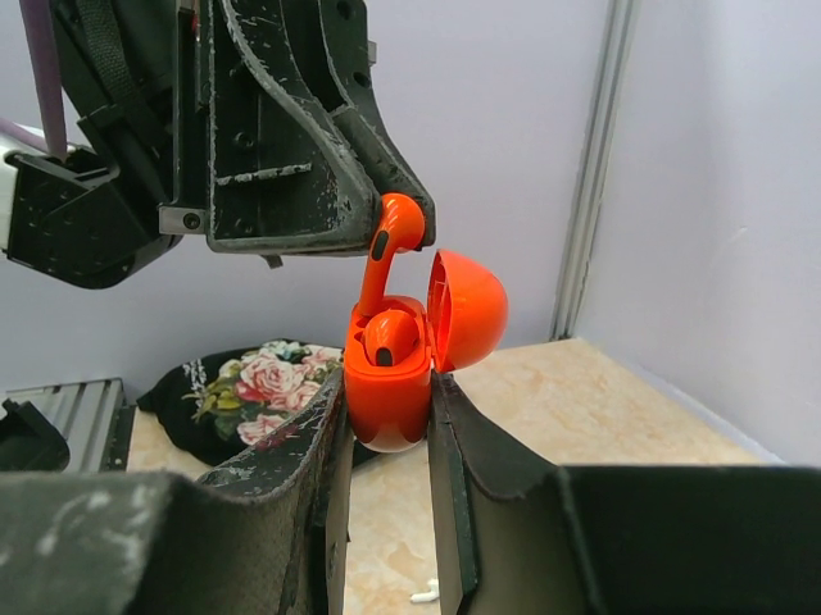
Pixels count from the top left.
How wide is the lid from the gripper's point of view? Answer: 2.1 centimeters
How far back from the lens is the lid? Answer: 11.5 centimeters
